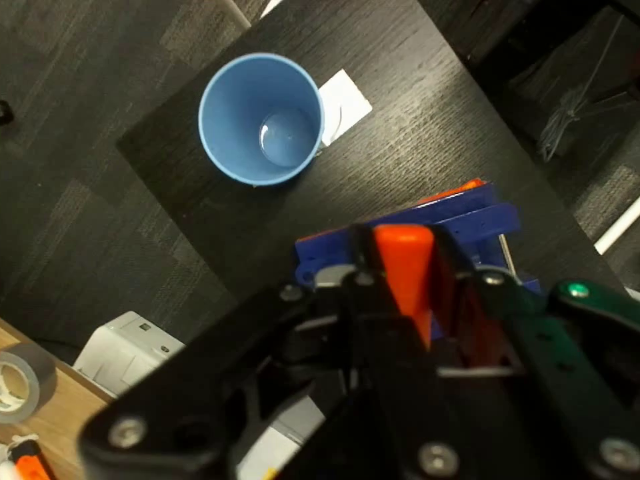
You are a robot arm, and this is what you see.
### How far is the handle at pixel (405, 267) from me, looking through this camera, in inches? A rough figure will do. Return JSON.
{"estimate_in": 6}

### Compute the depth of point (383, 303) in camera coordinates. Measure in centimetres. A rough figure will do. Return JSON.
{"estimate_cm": 12}

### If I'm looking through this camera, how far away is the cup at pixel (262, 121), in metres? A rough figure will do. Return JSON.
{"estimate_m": 0.48}

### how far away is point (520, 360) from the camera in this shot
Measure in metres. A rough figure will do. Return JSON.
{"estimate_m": 0.09}

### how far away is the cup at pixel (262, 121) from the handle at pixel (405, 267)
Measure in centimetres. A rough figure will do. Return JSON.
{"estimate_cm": 36}

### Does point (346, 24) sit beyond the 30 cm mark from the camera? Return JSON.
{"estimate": true}

